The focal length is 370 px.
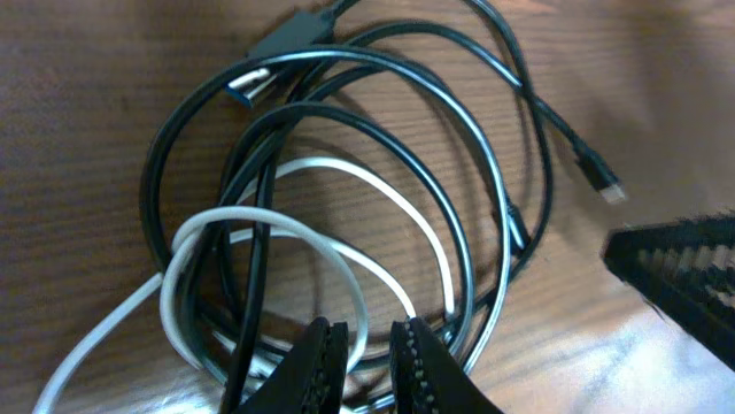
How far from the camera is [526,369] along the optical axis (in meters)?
0.171

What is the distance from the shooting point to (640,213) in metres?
0.214

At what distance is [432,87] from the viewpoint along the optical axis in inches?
5.41

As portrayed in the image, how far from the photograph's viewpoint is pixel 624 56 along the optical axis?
21.2 centimetres

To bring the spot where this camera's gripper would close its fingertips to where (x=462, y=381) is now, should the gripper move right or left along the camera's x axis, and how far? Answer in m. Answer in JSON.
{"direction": "right", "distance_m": 0.017}

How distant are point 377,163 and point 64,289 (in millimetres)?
102

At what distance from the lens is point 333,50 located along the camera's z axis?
12.0 cm

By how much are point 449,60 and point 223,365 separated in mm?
142

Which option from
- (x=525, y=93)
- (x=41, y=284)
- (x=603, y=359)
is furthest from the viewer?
(x=603, y=359)

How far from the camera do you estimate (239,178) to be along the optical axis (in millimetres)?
110

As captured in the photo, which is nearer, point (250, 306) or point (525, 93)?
point (250, 306)

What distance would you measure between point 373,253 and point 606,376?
156 millimetres

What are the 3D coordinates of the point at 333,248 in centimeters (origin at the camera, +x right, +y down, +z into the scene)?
(-1.2, 1.4, 12.5)

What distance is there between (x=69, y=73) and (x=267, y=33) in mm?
57

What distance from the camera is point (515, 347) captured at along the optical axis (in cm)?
16.9

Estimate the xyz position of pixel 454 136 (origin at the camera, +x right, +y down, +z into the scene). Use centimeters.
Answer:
(3.5, -3.0, 15.7)

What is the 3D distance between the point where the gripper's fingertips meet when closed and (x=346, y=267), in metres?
0.036

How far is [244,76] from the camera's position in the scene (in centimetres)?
11.2

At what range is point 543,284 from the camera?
0.583 feet

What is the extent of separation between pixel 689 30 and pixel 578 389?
242mm

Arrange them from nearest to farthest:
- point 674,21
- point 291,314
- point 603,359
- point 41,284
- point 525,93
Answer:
point 41,284, point 291,314, point 525,93, point 603,359, point 674,21

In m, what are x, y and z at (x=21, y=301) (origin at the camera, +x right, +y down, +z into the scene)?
(-0.090, 0.024, 0.095)

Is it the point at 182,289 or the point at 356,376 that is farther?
the point at 356,376

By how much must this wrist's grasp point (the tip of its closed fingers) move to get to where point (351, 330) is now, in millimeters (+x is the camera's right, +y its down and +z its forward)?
(-6, 11, 39)

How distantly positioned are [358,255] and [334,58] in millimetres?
68

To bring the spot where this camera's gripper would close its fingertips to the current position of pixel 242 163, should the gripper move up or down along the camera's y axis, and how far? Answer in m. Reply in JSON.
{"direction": "up", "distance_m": 0.047}

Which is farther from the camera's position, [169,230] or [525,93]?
[525,93]
